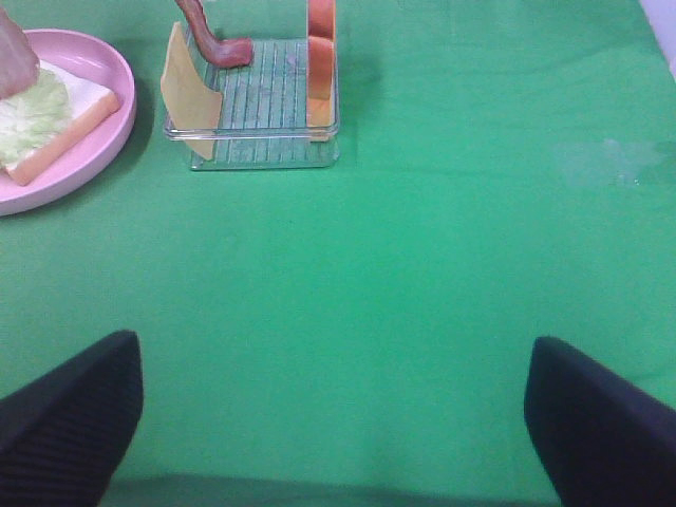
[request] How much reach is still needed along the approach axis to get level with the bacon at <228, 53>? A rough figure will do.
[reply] Moving straight along its axis, the tool tip reaches the level of the bacon at <228, 53> after 0.42 metres.
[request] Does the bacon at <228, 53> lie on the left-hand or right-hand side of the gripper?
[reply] To grasp the bacon at <228, 53>, the jaws have to slide left.
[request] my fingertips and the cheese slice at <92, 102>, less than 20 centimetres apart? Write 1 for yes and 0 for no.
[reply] 0
